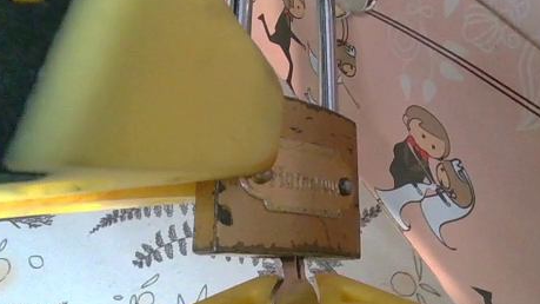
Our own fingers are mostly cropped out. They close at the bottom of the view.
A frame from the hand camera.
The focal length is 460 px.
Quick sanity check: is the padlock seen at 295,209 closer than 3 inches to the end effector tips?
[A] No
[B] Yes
B
